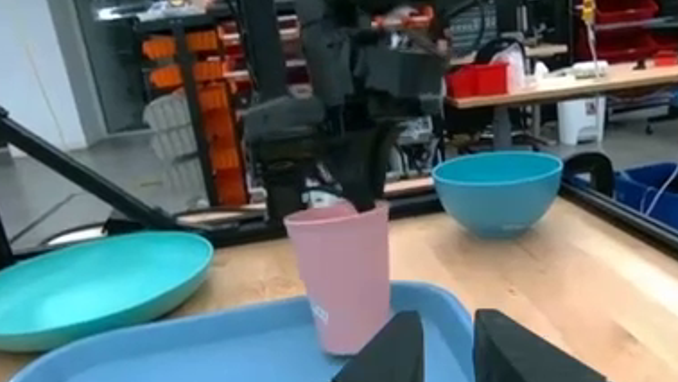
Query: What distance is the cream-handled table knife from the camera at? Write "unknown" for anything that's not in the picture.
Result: unknown
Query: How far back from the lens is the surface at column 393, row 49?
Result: About 412 mm from the camera.
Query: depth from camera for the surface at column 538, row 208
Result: The depth is 638 mm.
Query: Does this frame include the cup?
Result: Yep.
